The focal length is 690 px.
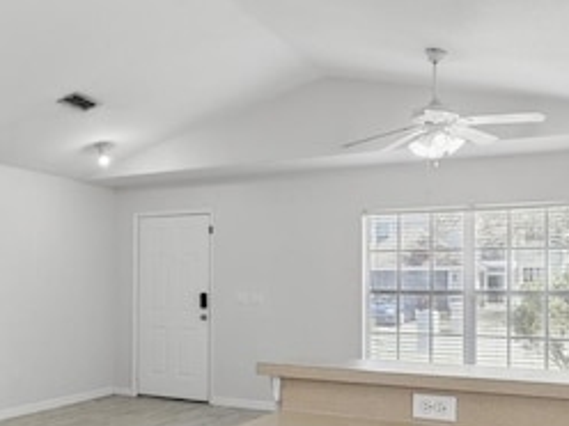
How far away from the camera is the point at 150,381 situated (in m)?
7.46

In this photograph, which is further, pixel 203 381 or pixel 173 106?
pixel 203 381

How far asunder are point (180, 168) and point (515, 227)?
2987 millimetres

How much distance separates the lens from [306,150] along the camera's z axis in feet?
20.2

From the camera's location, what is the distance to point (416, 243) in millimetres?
6627

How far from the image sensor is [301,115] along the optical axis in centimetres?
622

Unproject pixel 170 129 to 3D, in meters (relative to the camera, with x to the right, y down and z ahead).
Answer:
(-1.08, -0.76, 6.43)

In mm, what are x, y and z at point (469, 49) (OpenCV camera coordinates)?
(1060, -960, 4532)

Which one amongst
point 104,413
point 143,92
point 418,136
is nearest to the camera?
point 418,136

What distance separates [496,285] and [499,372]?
4.32 meters

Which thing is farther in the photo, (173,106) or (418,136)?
(173,106)

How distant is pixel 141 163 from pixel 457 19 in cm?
364

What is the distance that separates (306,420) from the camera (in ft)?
6.88

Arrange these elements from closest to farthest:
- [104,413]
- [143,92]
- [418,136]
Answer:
1. [418,136]
2. [143,92]
3. [104,413]

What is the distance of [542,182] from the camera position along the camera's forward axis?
624 centimetres

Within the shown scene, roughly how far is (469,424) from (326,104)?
435 centimetres

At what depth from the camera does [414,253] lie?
21.8 ft

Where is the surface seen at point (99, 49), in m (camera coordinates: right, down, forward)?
(-1.25, -1.09, 4.61)

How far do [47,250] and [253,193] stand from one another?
7.15ft

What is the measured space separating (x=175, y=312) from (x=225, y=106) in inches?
95.0

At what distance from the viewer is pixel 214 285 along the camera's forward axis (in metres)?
7.25

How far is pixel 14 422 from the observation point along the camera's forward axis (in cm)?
585

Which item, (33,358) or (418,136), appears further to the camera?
(33,358)
